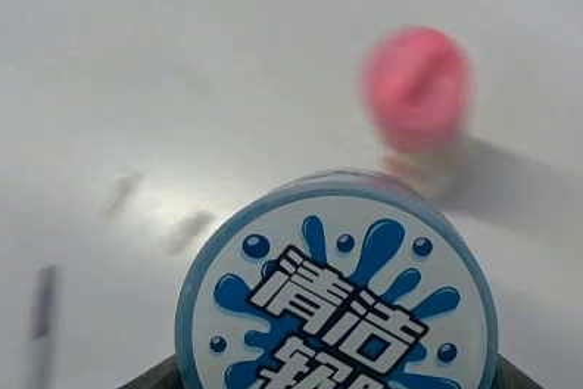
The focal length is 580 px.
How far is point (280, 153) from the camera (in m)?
0.355
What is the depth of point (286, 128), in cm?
35.6
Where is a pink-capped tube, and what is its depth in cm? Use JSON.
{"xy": [417, 72], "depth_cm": 21.7}
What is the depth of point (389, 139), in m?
0.244
